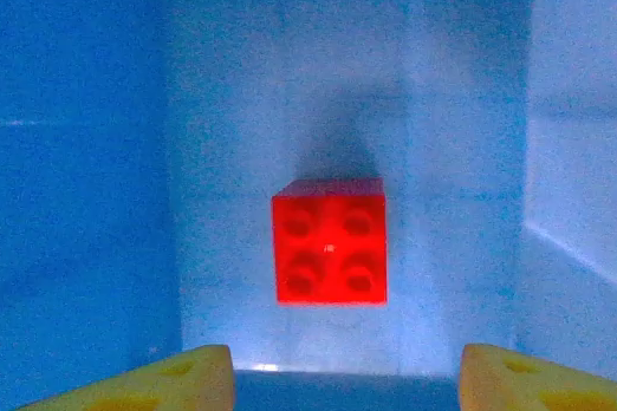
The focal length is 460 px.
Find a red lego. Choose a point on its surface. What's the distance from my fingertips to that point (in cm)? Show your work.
Where the fingertips would meet: pixel (345, 367), depth ≈ 9.3 cm
Red lego: pixel (330, 221), depth ≈ 12.6 cm
Forward = object depth − fingertip depth = 12.6 − 9.3 = 3.3 cm
Right of the fingertips ≈ -0.4 cm
Down from the fingertips ≈ -2.8 cm
Distance = √(forward² + right² + down²) = √(3.3² + (-0.4)² + (-2.8)²) = 4.3 cm
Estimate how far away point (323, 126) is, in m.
0.160
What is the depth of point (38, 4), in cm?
10.2
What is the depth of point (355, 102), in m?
0.158
